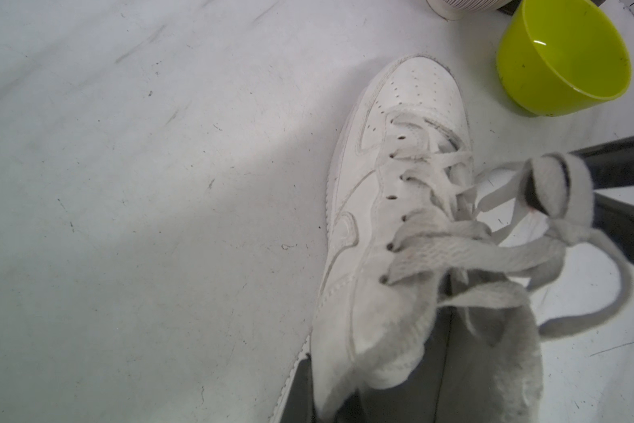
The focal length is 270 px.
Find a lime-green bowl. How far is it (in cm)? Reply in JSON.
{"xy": [561, 59], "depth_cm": 26.9}
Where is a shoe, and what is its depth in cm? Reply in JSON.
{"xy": [416, 258], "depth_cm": 7.1}
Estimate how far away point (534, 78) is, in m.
0.225
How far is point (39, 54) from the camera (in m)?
0.168
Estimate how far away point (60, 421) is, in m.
0.129
